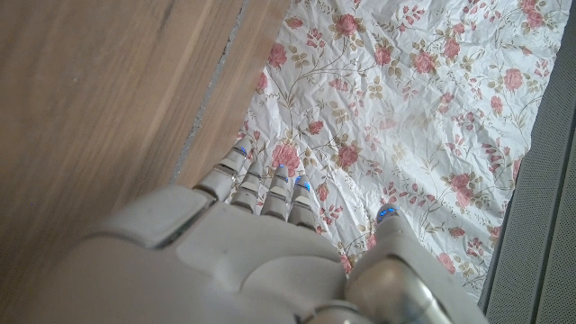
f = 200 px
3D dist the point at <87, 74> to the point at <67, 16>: 3 cm
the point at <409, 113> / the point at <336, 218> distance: 35 cm
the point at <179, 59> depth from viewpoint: 19 cm
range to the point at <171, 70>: 18 cm
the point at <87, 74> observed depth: 11 cm
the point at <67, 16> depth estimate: 9 cm
